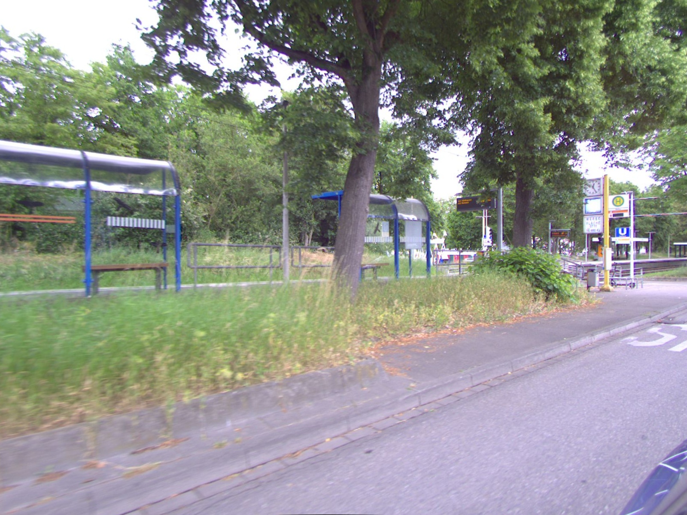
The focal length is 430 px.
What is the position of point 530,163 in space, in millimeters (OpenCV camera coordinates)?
(5288, -2568, 12192)

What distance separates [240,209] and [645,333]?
18673mm

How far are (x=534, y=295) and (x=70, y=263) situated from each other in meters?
16.2

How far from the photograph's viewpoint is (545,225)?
162ft

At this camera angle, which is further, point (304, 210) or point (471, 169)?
point (304, 210)

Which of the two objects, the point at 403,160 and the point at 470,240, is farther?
the point at 470,240

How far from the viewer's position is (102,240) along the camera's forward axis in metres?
18.3

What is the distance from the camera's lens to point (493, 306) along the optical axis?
9468 millimetres

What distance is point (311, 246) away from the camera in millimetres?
9902

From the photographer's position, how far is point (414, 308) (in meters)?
7.91

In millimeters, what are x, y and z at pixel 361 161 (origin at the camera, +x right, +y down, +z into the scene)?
(333, -1749, 8073)

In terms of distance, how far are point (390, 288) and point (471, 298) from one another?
5.62 feet

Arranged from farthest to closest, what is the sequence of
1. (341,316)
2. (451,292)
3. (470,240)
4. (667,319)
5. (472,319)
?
(470,240), (667,319), (451,292), (472,319), (341,316)

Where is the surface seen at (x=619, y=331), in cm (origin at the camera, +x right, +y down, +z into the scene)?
(551, 141, 870)

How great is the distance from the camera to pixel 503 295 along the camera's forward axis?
9767 mm

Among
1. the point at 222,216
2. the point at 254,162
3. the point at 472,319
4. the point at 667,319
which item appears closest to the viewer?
the point at 472,319

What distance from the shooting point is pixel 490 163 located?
1111cm

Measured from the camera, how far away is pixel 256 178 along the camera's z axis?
22791 mm

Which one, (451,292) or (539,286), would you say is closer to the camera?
(451,292)

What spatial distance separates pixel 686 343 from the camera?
24.6 feet

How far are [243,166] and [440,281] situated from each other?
1590 cm

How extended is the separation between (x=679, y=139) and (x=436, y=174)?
50.9 ft

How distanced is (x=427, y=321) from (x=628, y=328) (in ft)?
15.1
